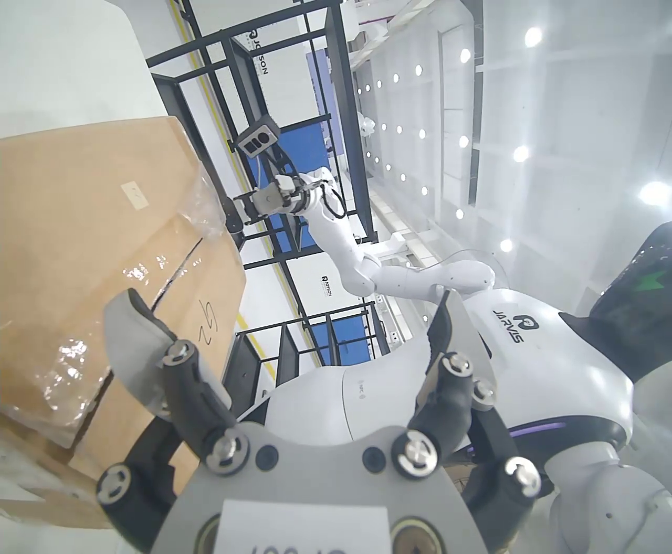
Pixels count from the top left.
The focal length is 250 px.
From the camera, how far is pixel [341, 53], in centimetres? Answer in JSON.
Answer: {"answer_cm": 73.4}
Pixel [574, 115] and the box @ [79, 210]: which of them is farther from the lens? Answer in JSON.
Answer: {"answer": "pixel [574, 115]"}
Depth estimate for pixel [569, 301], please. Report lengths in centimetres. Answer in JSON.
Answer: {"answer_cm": 393.8}
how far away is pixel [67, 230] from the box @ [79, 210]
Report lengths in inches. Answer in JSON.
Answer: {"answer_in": 0.7}
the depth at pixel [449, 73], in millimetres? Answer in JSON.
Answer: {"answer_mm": 4432}
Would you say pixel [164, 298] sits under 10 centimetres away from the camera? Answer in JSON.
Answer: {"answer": false}
